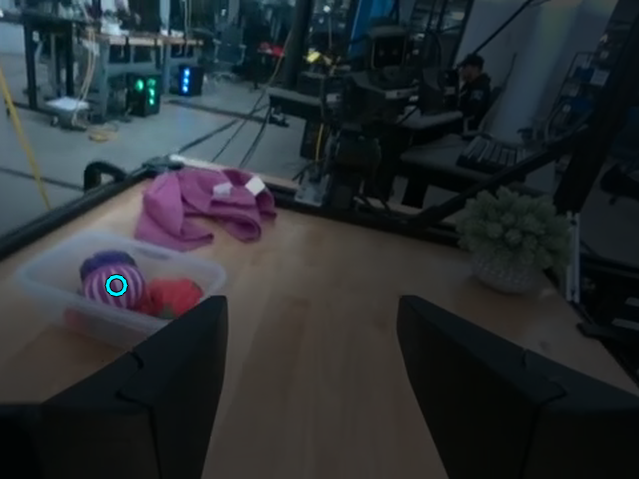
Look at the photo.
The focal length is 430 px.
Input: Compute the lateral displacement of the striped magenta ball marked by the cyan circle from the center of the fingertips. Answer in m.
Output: 0.154 m left
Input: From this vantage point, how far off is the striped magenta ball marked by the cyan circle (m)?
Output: approximately 0.381 m
